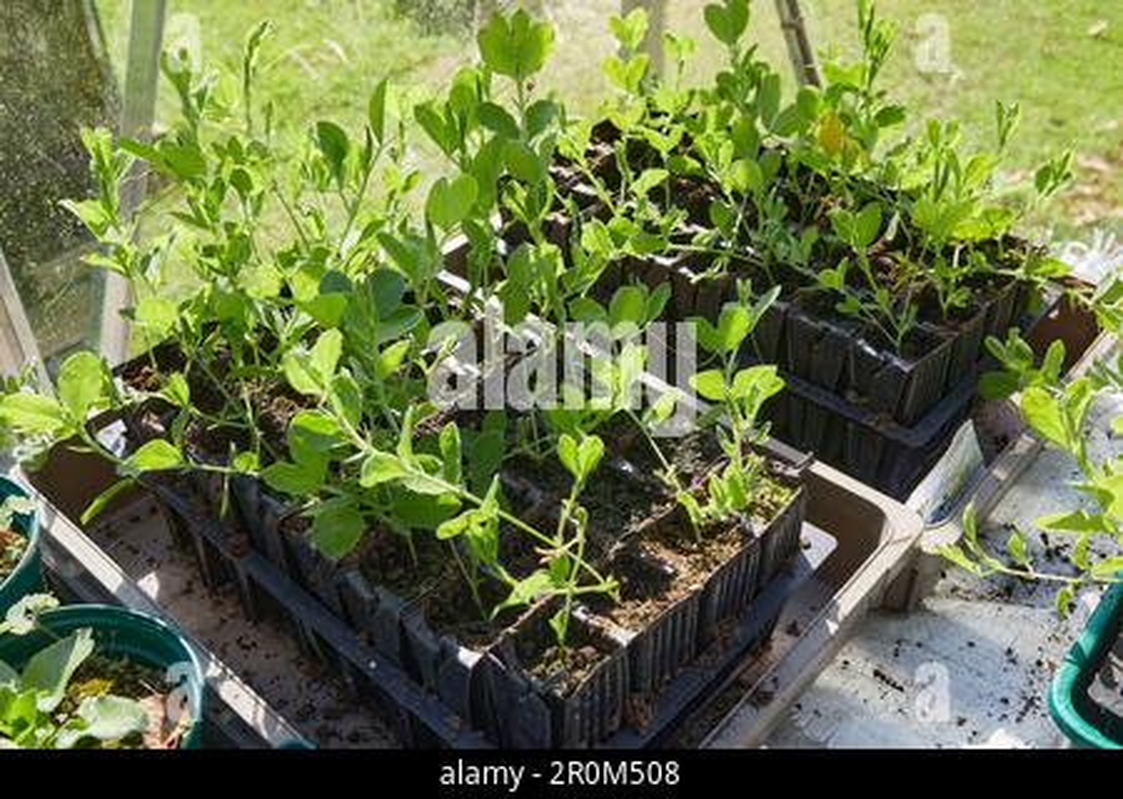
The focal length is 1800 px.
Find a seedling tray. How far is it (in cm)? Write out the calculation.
Position in the image: (1001, 448)
Edge pixels: (897, 607), (1086, 313)
Size in the image = √((1086 − 897)² + (607 − 313)²) = 350 px
True size ≈ 27.0 cm
Distance = focal length × true size ÷ size in the image = 1800 × 27.0 ÷ 350 = 138.9 cm
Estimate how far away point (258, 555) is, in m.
1.20
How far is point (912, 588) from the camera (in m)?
1.27
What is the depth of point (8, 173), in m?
1.33
